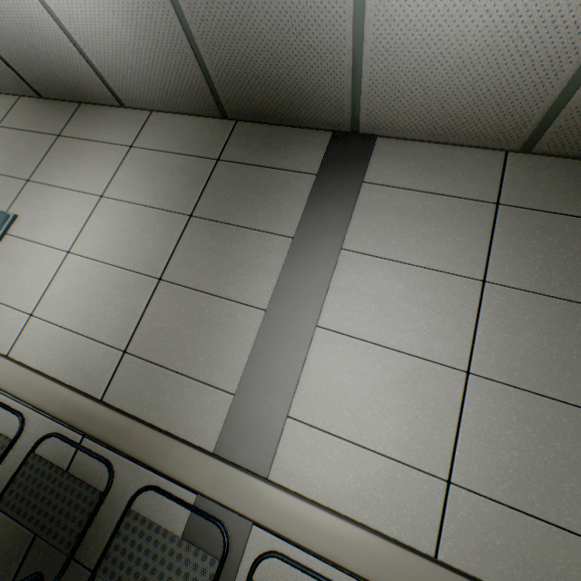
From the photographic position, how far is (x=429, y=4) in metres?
1.23

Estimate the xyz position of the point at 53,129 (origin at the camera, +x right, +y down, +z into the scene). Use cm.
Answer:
(-214, -145, 262)

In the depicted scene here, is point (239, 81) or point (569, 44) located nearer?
point (569, 44)

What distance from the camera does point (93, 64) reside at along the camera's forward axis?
2188 millimetres

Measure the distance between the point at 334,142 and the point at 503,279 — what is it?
4.34 ft

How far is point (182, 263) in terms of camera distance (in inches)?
74.5

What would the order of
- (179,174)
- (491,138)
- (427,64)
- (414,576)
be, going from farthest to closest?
(179,174), (491,138), (427,64), (414,576)

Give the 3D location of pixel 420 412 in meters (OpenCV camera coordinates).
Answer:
(0.62, 0.58, 1.38)

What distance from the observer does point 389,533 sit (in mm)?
1248

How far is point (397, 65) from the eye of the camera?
149 centimetres

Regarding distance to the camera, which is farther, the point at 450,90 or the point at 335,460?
the point at 450,90

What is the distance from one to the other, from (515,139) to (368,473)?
6.40ft

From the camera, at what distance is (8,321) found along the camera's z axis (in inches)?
78.3

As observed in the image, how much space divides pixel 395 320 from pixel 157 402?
1.38 meters

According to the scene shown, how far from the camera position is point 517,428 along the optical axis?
4.23 feet

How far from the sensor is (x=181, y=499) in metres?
1.38

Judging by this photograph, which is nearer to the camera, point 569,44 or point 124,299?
point 569,44

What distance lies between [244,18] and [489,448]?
95.1 inches

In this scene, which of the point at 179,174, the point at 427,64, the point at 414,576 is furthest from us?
the point at 179,174

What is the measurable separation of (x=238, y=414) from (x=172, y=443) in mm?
360

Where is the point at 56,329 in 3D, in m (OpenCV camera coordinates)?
(-1.53, 0.26, 1.90)

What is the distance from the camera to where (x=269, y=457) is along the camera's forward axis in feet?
4.60

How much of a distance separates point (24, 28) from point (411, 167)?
288cm
